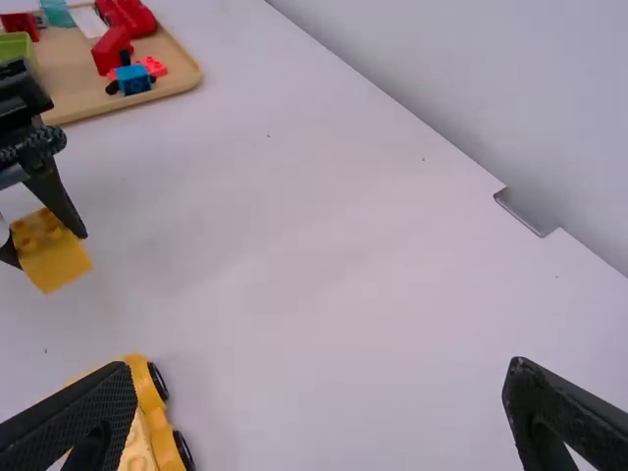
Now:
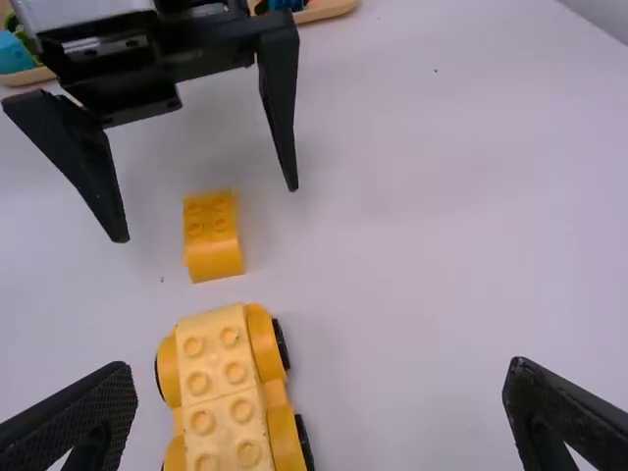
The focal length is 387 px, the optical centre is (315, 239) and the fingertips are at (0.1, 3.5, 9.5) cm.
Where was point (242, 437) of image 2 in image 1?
[130, 454]
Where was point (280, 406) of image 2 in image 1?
[161, 428]
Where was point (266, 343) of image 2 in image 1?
[144, 383]
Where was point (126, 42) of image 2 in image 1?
out of view
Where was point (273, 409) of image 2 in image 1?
[155, 431]
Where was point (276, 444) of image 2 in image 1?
[159, 455]
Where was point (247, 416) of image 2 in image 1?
[133, 439]
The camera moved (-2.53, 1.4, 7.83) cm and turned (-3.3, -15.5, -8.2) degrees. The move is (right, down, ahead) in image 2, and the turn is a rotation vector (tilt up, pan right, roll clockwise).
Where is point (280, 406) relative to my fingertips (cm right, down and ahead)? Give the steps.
In image 1: (161, 428)
Lens distortion: small
Corrected for the turn = (161, 428) rotated by (3.3, 15.5, 8.2) degrees = (254, 374)
Shift in y = 374 - 406 = -32 px
Pixels from centre = 374 - 239 = 135 px
Depth = (focal length · move down - pixels from centre · move ahead) / shift = (387 · 1.4 - 135 · 7.83) / (-32) = (541.8 - 1057.05) / (-32) = -515.25 / (-32) = 16.1 cm
Right of the camera = (x - centre x) · depth / focal length = (280 - 315) · 16.1 / 387 = -1.5 cm
Down from the camera = (y - centre y) · depth / focal length = (406 - 239) · 16.1 / 387 = 6.9 cm
Offset = (right, down, depth) - fingertips = (-1.5, 6.9, 16.1) - (0.1, 3.5, 9.5) = (-1.6, 3.4, 6.6) cm
Would the fingertips close on that exact spot? no
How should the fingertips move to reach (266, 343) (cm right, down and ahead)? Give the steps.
In image 1: (144, 383)
Lens distortion: small, but the point shifts too little to triangulate reliably
Depth by eye ≈ 17.7 cm
Right of the camera = (x - centre x) · depth / focal length = (266 - 315) · 17.7 / 387 = -2.2 cm
Down from the camera = (y - centre y) · depth / focal length = (343 - 239) · 17.7 / 387 = 4.8 cm
Offset = (right, down, depth) - fingertips = (-2.2, 4.8, 17.7) - (0.1, 3.5, 9.5) = (-2.3, 1.3, 8.2) cm
Would the fingertips close on that exact spot? no
